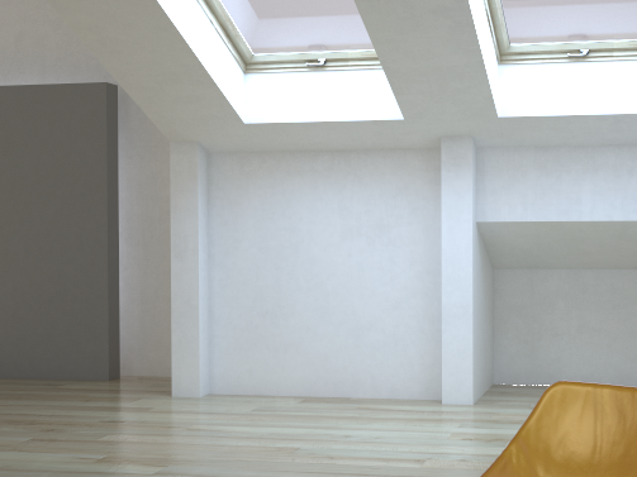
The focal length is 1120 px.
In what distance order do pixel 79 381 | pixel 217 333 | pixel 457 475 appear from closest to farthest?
pixel 457 475 < pixel 217 333 < pixel 79 381

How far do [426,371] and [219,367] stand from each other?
1.44 metres

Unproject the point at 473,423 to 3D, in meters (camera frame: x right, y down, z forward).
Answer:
(0.89, 1.07, 6.41)

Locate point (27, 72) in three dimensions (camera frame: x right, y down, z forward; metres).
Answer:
(-2.29, -1.31, 9.11)

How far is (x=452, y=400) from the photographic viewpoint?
7144 millimetres

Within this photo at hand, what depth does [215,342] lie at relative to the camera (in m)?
7.77

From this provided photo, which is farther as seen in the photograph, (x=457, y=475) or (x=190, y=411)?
(x=190, y=411)

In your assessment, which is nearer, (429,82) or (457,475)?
(457,475)

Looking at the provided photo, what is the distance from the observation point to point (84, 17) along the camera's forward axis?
626 centimetres

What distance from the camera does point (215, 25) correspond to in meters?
6.79

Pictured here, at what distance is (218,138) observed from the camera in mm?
7545

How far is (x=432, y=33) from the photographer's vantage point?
602 cm

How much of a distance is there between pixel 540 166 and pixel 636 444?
467cm

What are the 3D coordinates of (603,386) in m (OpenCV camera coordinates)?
(0.70, 0.36, 2.70)

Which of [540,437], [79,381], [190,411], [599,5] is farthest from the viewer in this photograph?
[79,381]

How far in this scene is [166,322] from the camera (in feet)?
28.8

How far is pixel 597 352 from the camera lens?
25.8 feet

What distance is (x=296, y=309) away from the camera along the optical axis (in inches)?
300

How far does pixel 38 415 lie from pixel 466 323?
269cm

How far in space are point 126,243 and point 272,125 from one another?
7.04ft

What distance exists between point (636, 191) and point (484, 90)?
1261mm

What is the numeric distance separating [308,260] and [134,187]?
1.93 m

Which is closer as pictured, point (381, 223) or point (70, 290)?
point (381, 223)
